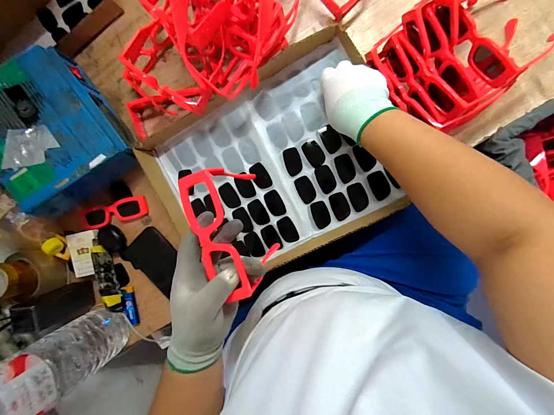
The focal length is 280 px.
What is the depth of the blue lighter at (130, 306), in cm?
57.7
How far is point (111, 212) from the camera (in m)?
0.55
